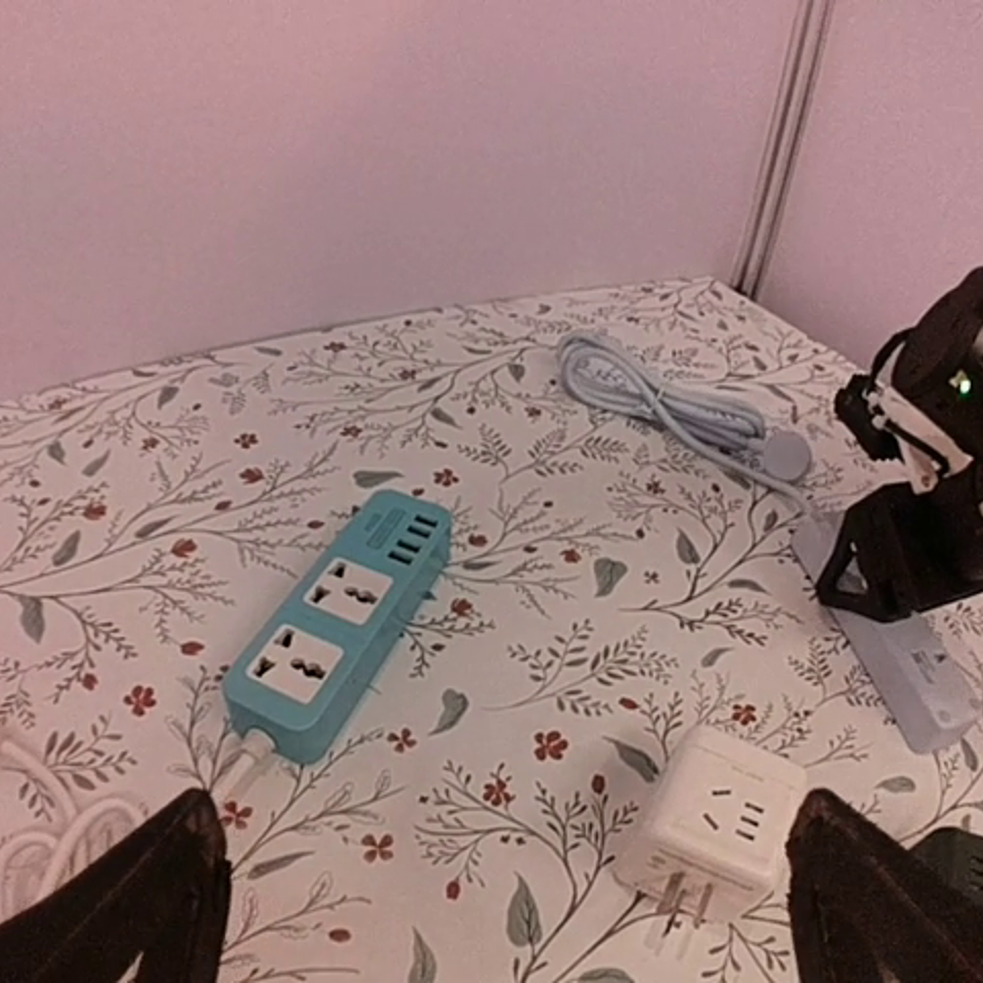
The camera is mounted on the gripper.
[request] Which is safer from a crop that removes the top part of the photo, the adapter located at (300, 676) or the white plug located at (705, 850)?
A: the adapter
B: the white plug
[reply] B
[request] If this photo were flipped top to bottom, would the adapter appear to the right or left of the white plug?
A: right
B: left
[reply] B
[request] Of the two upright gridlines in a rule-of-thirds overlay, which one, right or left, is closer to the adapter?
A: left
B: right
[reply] A
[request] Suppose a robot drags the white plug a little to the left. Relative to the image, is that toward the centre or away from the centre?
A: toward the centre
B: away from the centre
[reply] A
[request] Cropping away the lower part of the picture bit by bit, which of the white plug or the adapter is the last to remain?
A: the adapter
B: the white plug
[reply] A
